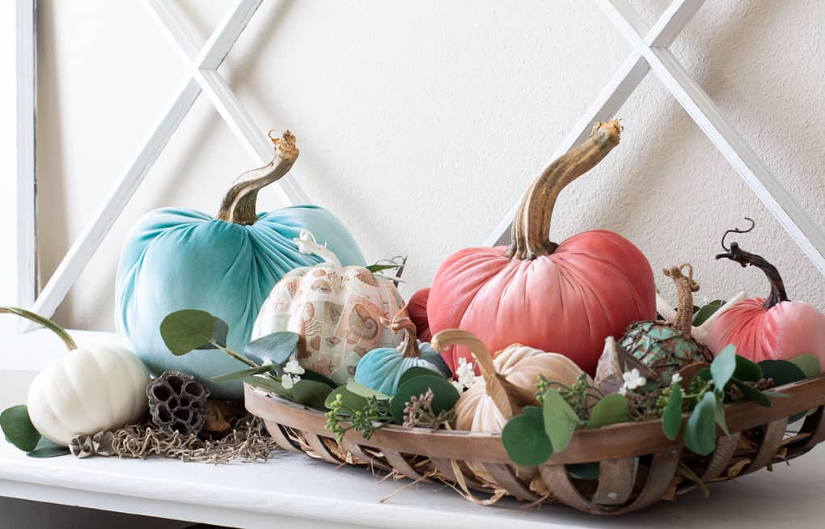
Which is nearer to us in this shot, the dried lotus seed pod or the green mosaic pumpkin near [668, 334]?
Measured from the camera, the closer of the dried lotus seed pod and the green mosaic pumpkin near [668, 334] is the green mosaic pumpkin.

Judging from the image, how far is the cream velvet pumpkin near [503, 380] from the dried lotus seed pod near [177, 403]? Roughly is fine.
The 3D distance between the cream velvet pumpkin near [503, 380] and the dried lotus seed pod near [177, 403] comes to 41 cm.

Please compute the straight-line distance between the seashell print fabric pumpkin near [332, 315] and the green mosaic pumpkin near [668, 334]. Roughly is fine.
The estimated distance from the green mosaic pumpkin near [668, 334] to the seashell print fabric pumpkin near [332, 315] is 30 cm.

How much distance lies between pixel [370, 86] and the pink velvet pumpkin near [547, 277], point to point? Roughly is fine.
Measured point to point, pixel [370, 86] and the pink velvet pumpkin near [547, 277] are 59 cm apart.

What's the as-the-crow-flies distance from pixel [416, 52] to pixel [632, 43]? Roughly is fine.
The vector from pixel [416, 52] to pixel [632, 43] has a length of 30 cm.

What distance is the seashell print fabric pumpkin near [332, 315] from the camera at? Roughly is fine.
The camera is separated from the seashell print fabric pumpkin near [332, 315] by 113 cm.

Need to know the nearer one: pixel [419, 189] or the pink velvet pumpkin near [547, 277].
Weighing pixel [419, 189] against the pink velvet pumpkin near [547, 277] for camera distance, the nearer is the pink velvet pumpkin near [547, 277].

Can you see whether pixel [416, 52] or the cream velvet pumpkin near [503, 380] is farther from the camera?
In this photo, of pixel [416, 52] and the cream velvet pumpkin near [503, 380], the more distant one is pixel [416, 52].

